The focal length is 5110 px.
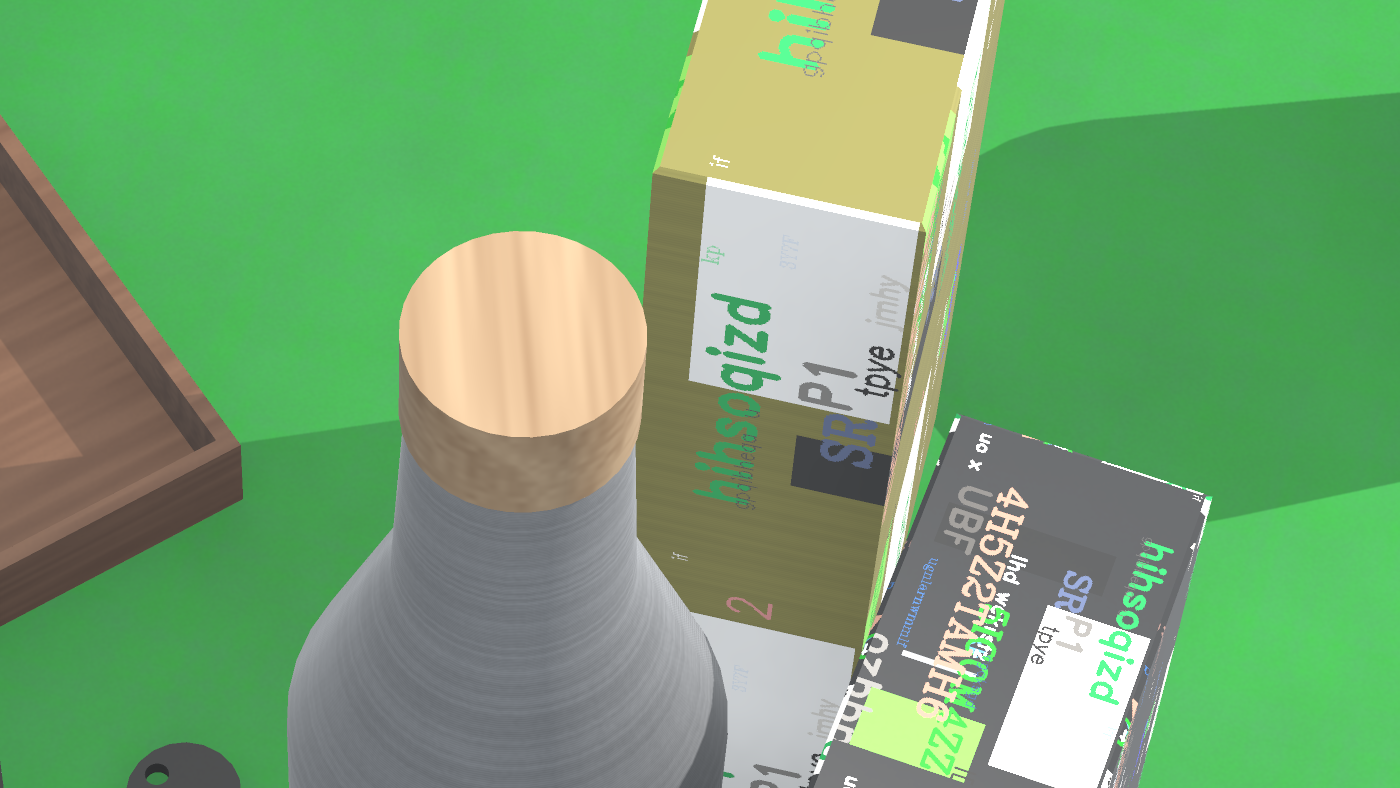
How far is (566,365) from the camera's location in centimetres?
61.4

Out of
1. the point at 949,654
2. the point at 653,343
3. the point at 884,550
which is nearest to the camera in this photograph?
the point at 949,654

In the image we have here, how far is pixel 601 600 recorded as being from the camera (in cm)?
64.8

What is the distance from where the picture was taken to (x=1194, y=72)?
933mm

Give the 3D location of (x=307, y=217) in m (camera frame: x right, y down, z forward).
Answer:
(-0.070, -0.031, 0.906)

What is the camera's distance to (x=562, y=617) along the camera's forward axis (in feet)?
2.116

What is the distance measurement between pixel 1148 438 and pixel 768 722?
11.0 cm

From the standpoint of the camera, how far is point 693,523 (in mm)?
770

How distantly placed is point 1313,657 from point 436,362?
29.1cm

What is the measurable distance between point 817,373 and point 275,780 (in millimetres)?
158

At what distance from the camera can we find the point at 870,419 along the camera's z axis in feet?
2.415

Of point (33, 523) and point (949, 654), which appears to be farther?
point (33, 523)

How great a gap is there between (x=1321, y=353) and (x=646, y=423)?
191mm

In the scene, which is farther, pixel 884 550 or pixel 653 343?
pixel 884 550

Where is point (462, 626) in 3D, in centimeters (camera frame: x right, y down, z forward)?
(-3.0, 2.9, 64.7)

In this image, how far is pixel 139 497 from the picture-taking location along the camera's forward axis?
852 mm

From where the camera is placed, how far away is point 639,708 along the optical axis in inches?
26.28

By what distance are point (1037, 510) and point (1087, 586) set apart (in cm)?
1.3

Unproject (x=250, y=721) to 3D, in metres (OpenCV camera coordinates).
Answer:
(-0.075, 0.054, 0.849)

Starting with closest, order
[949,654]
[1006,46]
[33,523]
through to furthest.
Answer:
[949,654] → [33,523] → [1006,46]

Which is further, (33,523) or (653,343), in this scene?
(33,523)

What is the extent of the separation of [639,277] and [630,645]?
0.247 metres

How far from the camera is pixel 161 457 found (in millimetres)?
873
